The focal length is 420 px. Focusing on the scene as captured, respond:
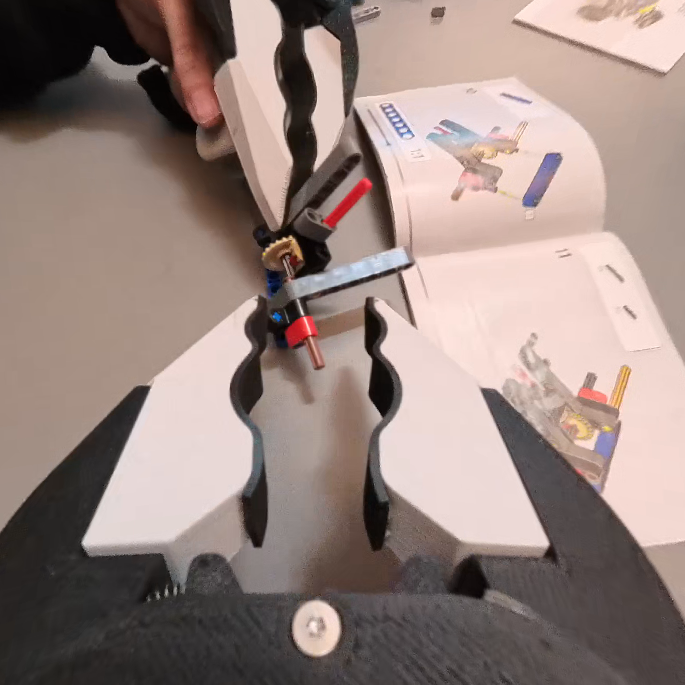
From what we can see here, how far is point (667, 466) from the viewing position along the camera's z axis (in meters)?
0.17

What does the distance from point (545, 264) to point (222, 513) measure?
7.49 inches

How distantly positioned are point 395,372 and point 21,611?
7.6 cm

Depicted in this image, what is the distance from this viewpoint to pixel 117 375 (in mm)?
184

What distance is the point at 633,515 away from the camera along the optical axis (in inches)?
6.25

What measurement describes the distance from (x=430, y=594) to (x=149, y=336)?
0.575 ft

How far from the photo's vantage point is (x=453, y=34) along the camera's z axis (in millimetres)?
294

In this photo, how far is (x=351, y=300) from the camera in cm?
20.1

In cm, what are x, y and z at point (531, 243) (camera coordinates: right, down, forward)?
(9.2, -4.9, 21.2)

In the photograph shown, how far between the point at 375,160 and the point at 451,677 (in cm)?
24.1

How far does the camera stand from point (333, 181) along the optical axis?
0.16 meters

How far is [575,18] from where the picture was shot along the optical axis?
0.29 meters

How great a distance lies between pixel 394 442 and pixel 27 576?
0.199 feet

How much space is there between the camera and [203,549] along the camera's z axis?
6.5 cm

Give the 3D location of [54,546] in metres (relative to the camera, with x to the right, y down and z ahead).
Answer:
(-0.043, 0.030, 0.059)

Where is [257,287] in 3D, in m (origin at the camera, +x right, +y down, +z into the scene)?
(-0.043, -0.028, 0.204)

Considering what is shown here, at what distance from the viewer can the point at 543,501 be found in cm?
7.1

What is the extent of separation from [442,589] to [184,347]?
0.16 m
